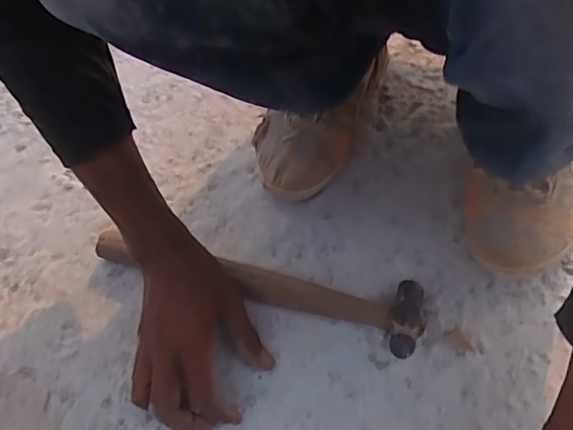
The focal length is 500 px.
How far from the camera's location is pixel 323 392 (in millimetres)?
449

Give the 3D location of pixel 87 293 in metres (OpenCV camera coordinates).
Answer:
(-0.203, 0.080, 0.515)

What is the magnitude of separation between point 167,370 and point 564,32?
0.364 metres

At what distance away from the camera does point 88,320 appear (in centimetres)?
49.8

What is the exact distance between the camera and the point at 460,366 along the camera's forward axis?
17.73 inches

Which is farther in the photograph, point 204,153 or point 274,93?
point 204,153

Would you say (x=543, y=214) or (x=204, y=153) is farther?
(x=204, y=153)

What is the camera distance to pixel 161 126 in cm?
63.1

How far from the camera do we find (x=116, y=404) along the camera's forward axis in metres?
0.452

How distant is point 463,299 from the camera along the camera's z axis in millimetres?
487

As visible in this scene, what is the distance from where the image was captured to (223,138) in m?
0.614

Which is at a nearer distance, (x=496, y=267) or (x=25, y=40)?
(x=25, y=40)

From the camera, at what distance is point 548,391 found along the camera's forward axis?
434 mm

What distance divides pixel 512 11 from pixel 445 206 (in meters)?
0.380

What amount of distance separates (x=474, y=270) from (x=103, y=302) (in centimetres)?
37.4

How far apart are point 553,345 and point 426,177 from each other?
0.213m

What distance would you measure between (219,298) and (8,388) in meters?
0.219

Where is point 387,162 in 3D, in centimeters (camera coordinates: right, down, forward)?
(11.5, -6.0, 57.5)

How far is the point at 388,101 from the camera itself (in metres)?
0.629

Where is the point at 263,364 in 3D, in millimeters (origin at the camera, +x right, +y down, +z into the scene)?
(-21, 135, 456)

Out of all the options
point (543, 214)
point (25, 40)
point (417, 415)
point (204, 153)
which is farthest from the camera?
point (204, 153)

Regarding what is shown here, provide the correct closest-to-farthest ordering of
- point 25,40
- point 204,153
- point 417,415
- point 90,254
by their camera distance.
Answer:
point 25,40
point 417,415
point 90,254
point 204,153

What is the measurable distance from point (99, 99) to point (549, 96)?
337 mm
